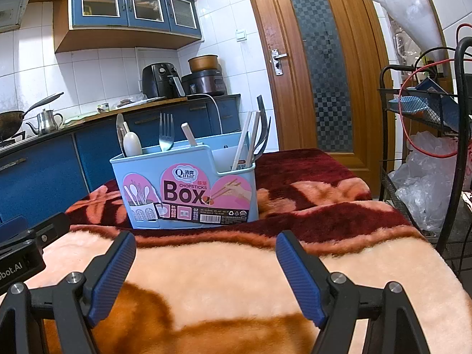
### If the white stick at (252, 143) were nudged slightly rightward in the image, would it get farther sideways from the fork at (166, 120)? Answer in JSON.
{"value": "yes"}

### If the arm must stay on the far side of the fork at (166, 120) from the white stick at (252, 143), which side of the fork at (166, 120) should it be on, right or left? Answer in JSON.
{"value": "left"}

